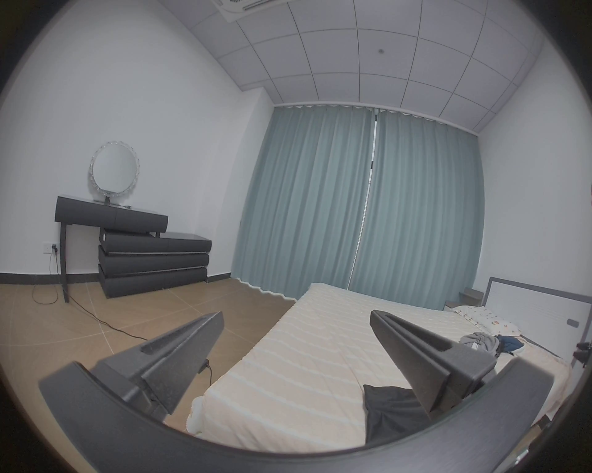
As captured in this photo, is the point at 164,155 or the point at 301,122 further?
the point at 301,122

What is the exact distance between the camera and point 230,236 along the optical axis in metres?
2.169

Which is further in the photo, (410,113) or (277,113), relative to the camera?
(277,113)

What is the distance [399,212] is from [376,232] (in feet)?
1.219

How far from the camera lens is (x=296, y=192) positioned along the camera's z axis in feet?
6.855

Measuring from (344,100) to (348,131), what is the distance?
570mm

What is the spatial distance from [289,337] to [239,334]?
764 millimetres

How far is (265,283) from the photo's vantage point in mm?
2136

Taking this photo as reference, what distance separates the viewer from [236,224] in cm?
223.7

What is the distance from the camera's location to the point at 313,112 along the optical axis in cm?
209.9

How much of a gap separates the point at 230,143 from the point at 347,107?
5.937 feet

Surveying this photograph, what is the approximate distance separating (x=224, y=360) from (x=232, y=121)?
278.4cm

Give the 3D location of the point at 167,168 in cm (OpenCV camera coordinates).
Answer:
(-141.5, -76.4, 140.9)

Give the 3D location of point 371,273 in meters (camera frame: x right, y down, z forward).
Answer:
(0.898, 0.435, 1.738)

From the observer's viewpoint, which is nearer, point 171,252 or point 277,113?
point 171,252

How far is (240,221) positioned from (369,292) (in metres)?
1.995

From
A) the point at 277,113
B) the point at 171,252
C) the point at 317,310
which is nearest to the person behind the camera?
the point at 317,310

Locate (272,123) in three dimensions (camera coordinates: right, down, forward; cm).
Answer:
(-37.7, -188.7, 229.8)

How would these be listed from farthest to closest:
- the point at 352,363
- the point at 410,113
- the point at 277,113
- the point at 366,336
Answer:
the point at 277,113
the point at 410,113
the point at 366,336
the point at 352,363

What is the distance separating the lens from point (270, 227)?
2.169 m

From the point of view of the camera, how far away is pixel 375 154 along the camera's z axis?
179.2 centimetres

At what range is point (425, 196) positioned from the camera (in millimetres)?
1582

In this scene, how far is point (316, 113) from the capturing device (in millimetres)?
2080
